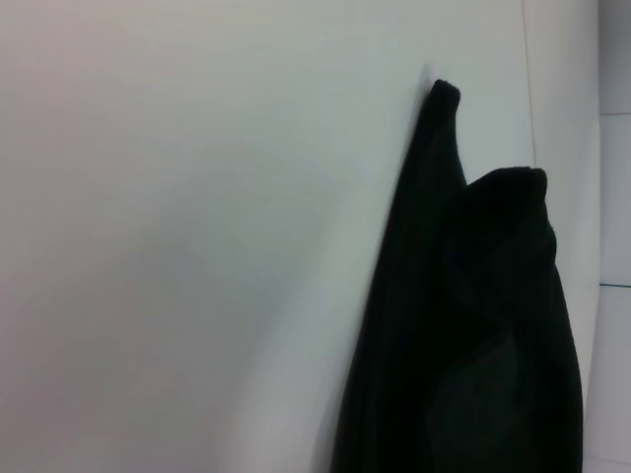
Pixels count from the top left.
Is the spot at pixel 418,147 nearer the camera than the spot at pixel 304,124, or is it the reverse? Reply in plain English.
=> Looking at the spot at pixel 418,147 and the spot at pixel 304,124, the camera sits closer to the spot at pixel 304,124.
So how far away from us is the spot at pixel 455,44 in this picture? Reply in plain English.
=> The spot at pixel 455,44 lies at roughly 27.8 cm from the camera.
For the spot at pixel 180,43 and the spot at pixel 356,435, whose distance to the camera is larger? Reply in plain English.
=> Comparing the spot at pixel 356,435 and the spot at pixel 180,43, the more distant object is the spot at pixel 356,435.
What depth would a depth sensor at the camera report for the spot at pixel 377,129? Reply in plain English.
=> The distance between the lens and the spot at pixel 377,129 is 20.2 cm.
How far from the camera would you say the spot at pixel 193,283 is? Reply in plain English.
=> The estimated depth of the spot at pixel 193,283 from the camera is 12.4 cm.
